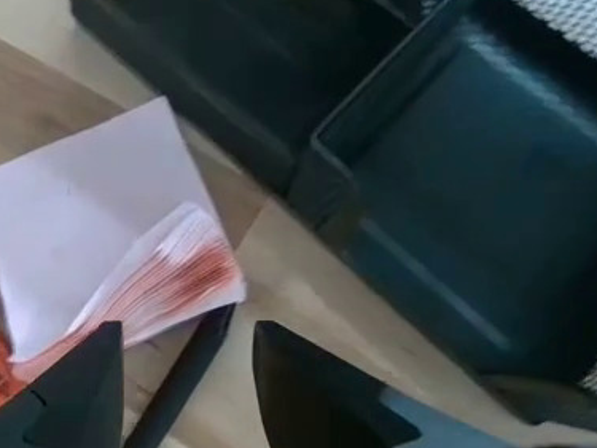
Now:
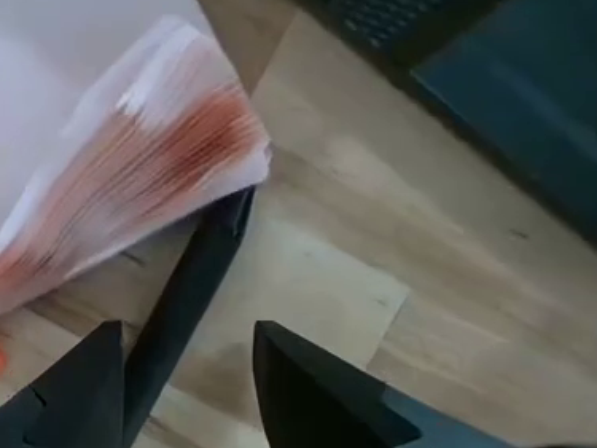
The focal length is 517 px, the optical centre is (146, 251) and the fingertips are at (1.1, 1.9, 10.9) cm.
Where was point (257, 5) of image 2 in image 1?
[244, 194]
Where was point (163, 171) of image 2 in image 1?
[180, 288]
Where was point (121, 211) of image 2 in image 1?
[153, 309]
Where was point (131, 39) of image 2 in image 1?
[167, 208]
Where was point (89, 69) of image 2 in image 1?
[142, 223]
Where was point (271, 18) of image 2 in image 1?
[252, 202]
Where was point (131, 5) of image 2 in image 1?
[168, 190]
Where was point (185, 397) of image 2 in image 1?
[180, 446]
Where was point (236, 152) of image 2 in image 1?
[224, 281]
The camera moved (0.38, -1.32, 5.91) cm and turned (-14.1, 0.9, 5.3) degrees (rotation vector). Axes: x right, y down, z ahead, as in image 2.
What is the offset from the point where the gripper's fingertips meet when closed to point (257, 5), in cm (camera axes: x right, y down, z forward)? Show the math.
In image 1: (244, 194)
Lens distortion: small
Corrected for the turn = (244, 194) rotated by (14.1, -0.9, -5.3) degrees = (229, 50)
Disparity in y = 50 - 5 = 45 px
Pixels from centre = 50 - 251 = -201 px
Depth = (focal length * move down - pixels from centre * move ahead) / disparity = (517 * (-1.32) - (-201) * 5.91) / 45 = (-682.44 - (-1187.91)) / 45 = 505.47 / 45 = 11.2 cm
Right of the camera = (x - centre x) * depth / focal length = (257 - 146) * 11.2 / 517 = 2.4 cm
Down from the camera = (y - centre y) * depth / focal length = (5 - 251) * 11.2 / 517 = -5.3 cm
From the fingertips = (right, down, depth) - fingertips = (2.4, -5.3, 11.2) - (1.1, 1.9, 10.9) = (1.3, -7.2, 0.3) cm
Between the fingers? no
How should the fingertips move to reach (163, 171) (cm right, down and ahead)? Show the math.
In image 1: (180, 288)
Lens distortion: small
Corrected for the turn = (180, 288) rotated by (14.1, -0.9, -5.3) degrees = (170, 157)
Disparity in y = 157 - 171 = -14 px
Pixels from centre = 157 - 251 = -94 px
Depth = (focal length * move down - pixels from centre * move ahead) / disparity = (517 * (-1.32) - (-94) * 5.91) / (-14) = (-682.44 - (-555.54)) / (-14) = -126.9 / (-14) = 9.1 cm
Right of the camera = (x - centre x) * depth / focal length = (163 - 146) * 9.1 / 517 = 0.3 cm
Down from the camera = (y - centre y) * depth / focal length = (171 - 251) * 9.1 / 517 = -1.4 cm
From the fingertips = (right, down, depth) - fingertips = (0.3, -1.4, 9.1) - (1.1, 1.9, 10.9) = (-0.8, -3.3, -1.8) cm
Between the fingers? no
